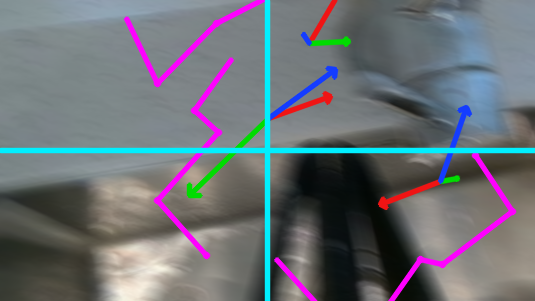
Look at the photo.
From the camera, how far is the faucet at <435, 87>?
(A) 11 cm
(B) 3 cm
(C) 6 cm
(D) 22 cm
D
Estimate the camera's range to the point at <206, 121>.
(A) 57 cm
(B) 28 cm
B
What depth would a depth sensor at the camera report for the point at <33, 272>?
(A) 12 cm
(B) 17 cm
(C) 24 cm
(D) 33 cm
D
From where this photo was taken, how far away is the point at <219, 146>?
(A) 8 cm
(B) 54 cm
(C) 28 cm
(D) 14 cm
C
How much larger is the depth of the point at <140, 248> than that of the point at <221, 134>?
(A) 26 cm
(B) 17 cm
B
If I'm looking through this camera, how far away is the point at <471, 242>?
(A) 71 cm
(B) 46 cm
B
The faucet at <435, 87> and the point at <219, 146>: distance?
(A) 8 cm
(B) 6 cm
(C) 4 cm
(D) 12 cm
D
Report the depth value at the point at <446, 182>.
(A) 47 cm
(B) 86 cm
A
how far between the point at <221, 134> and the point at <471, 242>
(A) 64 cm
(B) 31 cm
B
